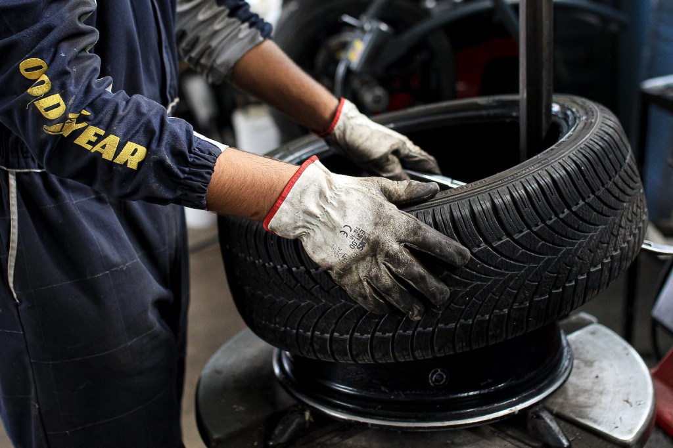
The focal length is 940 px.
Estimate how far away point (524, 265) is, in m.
1.23
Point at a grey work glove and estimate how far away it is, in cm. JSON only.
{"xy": [365, 236], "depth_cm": 121.2}
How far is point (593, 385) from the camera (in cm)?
142.7
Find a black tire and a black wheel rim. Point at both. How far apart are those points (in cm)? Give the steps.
Black tire: pixel (495, 217), depth ≈ 122.0 cm
Black wheel rim: pixel (433, 383), depth ≈ 134.0 cm
Gap in the image plane ≈ 24.6 cm
Depth gap = 134.0 − 122.0 = 12.0 cm
Distance = √(gap in the image plane² + depth gap²) = √(24.6² + 12.0²) = 27.4 cm
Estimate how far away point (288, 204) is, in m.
1.22
